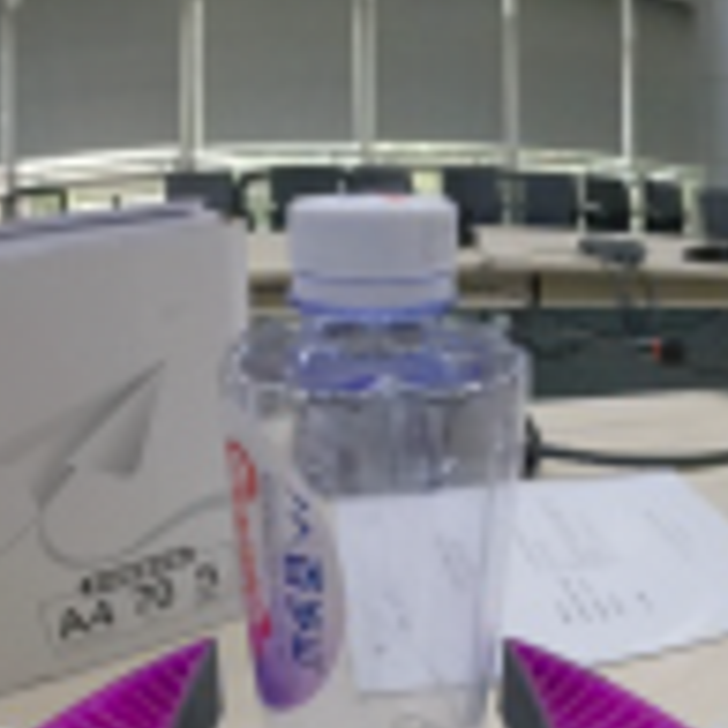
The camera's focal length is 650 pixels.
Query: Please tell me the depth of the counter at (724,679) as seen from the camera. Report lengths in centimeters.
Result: 28.1 cm
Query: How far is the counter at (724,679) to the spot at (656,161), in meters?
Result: 6.656 m
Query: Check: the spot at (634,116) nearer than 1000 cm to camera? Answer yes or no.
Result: Yes
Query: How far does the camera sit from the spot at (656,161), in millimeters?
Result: 5921 mm
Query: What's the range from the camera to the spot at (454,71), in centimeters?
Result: 505.8 cm
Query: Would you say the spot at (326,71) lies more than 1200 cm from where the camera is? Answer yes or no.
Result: No
